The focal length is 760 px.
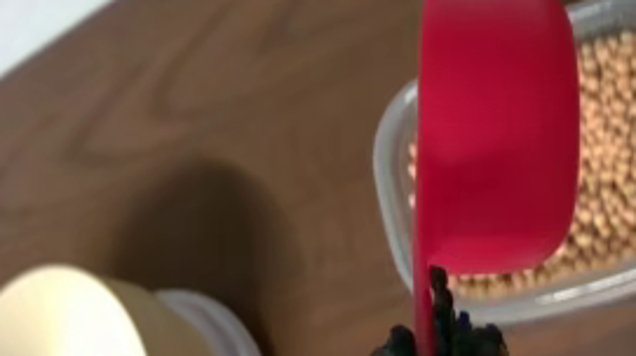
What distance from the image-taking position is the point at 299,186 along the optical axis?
1.564ft

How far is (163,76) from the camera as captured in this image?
0.561m

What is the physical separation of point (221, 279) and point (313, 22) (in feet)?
0.574

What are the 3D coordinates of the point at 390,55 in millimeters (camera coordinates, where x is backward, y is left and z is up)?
(-450, -44, 74)

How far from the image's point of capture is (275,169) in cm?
49.0

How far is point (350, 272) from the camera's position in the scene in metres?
0.446

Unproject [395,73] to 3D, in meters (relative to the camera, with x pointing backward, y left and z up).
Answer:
(-0.447, -0.047, 0.062)

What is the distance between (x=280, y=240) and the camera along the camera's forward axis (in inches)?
18.87

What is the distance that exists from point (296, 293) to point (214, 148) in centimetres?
11.9

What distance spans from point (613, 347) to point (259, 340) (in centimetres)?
21.5

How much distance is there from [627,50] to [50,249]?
0.457 meters

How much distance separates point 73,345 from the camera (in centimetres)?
48.9

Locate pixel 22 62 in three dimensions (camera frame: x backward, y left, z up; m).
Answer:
(-0.662, 0.243, 0.098)

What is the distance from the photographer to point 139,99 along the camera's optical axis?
0.573 meters

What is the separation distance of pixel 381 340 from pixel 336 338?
0.030m

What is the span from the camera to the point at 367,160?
449 mm

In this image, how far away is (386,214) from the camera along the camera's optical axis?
354mm
